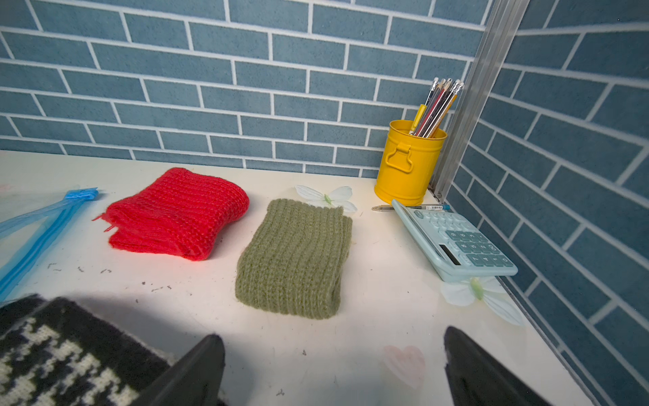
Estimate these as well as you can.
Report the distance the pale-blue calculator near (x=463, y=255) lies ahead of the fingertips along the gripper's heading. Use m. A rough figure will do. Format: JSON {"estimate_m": 0.17}
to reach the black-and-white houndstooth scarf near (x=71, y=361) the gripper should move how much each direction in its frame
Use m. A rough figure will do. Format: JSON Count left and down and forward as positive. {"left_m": 0.16, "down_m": 0.05, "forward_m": 0.02}
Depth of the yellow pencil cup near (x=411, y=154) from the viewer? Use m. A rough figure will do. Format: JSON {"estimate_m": 0.36}
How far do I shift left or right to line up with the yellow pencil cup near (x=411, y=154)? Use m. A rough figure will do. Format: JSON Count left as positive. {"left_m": -0.13}
